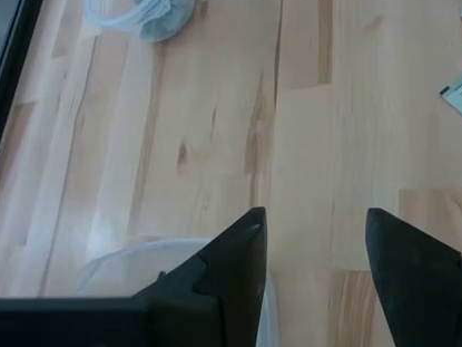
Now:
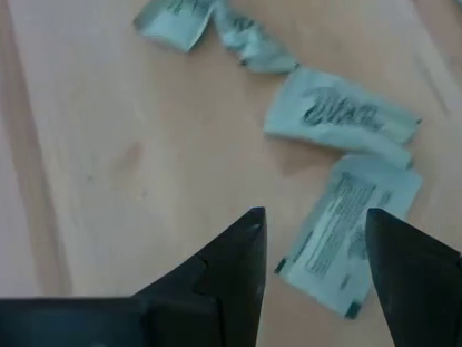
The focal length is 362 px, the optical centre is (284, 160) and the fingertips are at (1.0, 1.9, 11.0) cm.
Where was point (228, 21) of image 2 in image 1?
out of view
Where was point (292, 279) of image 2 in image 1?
[450, 98]
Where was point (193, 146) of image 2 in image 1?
[413, 20]
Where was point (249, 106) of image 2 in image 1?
[456, 0]
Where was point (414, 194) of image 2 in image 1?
out of view
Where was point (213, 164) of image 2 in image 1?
[422, 31]
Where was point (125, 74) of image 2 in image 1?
out of view
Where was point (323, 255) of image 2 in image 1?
out of view
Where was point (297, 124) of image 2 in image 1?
out of view
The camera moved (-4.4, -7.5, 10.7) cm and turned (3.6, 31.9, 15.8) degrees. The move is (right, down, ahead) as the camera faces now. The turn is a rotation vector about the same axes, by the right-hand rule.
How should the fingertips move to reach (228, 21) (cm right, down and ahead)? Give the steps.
Same point in image 1: out of view, so can't triangulate
Depth ≈ 15.7 cm
Right of the camera = (x − centre x) × depth / focal length = (228 − 284) × 15.7 / 362 = -2.4 cm
Down from the camera = (y − centre y) × depth / focal length = (21 − 160) × 15.7 / 362 = -6.0 cm
From the fingertips = (right, down, depth) − fingertips = (-2.4, -6.0, 15.7) − (1.0, 1.9, 11.0) = (-3.4, -7.9, 4.7) cm
Between the fingers? no
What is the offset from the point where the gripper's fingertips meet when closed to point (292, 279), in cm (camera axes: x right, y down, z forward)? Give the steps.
Same point in image 1: (450, 98)
Lens distortion: small
Without the rotation = (450, 98) rotated by (-3.6, -31.9, -15.8) degrees = (222, 113)
Disparity in y = 113 − 279 = -166 px
Pixels from centre = 113 − 160 = -47 px
Depth = (focal length × move down − pixels from centre × move ahead) / disparity = (362 × (-7.5) − (-47) × 10.7) / (-166) = (-2715 − (-502.9)) / (-166) = -2212.1 / (-166) = 13.3 cm
Right of the camera = (x − centre x) × depth / focal length = (292 − 284) × 13.3 / 362 = 0.3 cm
Down from the camera = (y − centre y) × depth / focal length = (279 − 160) × 13.3 / 362 = 4.4 cm
From the fingertips = (right, down, depth) − fingertips = (0.3, 4.4, 13.3) − (1.0, 1.9, 11.0) = (-0.7, 2.5, 2.3) cm
Between the fingers? no
